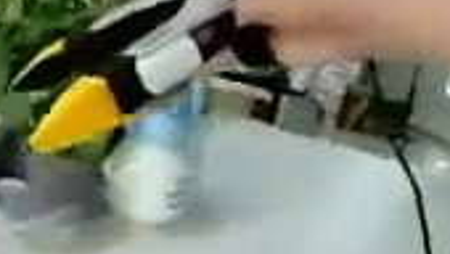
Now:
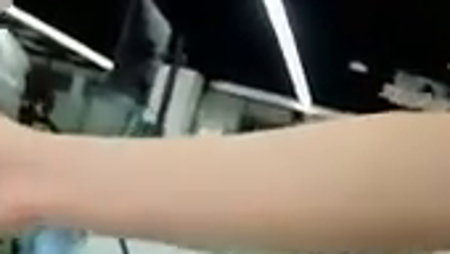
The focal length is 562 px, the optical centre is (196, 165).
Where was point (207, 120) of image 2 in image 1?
hidden
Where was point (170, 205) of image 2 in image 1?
moved
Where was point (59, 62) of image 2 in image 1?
out of view
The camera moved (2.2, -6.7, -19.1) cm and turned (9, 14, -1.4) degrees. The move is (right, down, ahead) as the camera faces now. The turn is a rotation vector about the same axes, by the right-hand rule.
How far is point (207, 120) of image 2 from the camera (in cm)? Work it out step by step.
Match in image 1: hidden, so can't triangulate
Depth by eye ~ 569.6 cm
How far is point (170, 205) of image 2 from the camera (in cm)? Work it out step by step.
Match in image 1: it moved, so can't triangulate
Depth by eye ~ 30.0 cm
